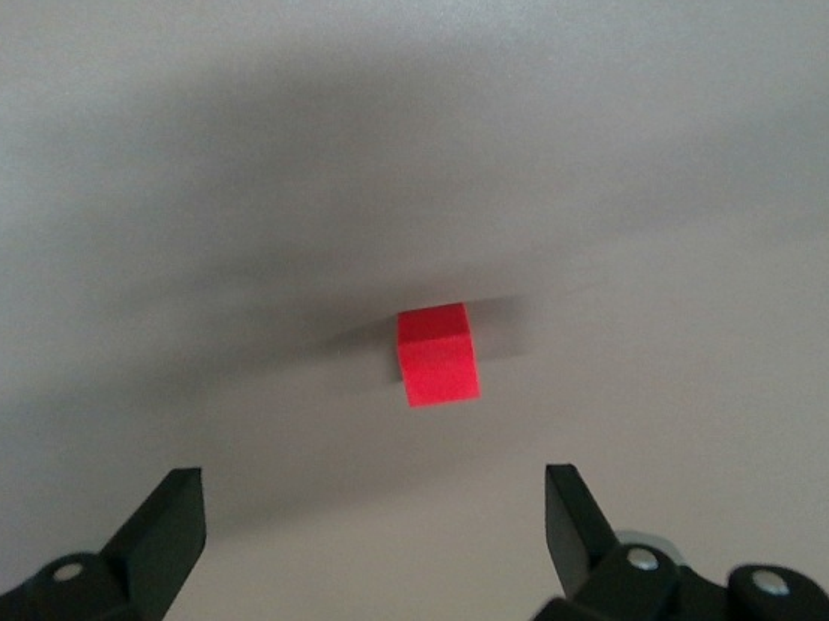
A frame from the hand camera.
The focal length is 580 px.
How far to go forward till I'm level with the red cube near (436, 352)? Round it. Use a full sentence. To be level with the red cube near (436, 352), the gripper must still advance 11 centimeters.
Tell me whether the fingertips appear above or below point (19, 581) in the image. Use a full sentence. In the image, the fingertips are above point (19, 581).
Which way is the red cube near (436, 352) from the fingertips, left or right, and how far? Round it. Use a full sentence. The arm's lateral step to align the jaws with the red cube near (436, 352) is 2 centimeters right.
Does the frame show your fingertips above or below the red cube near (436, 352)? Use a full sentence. In the frame, the fingertips are below the red cube near (436, 352).
